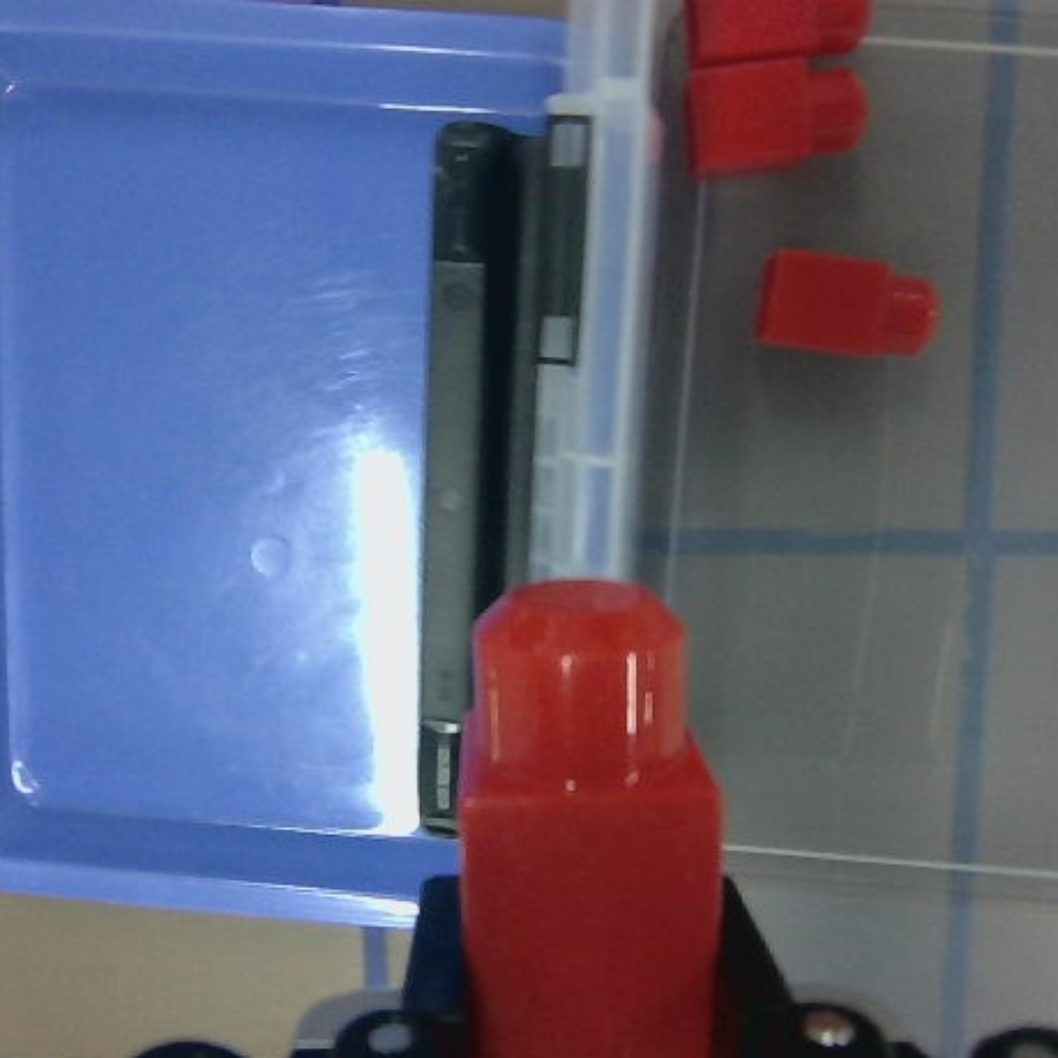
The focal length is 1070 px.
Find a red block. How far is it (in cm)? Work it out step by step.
Position in the image: (588, 817)
Edges: (462, 837), (720, 837)
Size in the image = 720 - 462 = 258 px
Physical size: about 3.1 cm
Distance = focal length * physical size / size in the image = 1070 * 3.1 / 258 = 12.9 cm
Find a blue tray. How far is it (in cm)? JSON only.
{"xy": [162, 206], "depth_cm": 39.1}
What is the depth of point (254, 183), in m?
0.39
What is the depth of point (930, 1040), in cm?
42.8
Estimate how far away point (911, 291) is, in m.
0.35
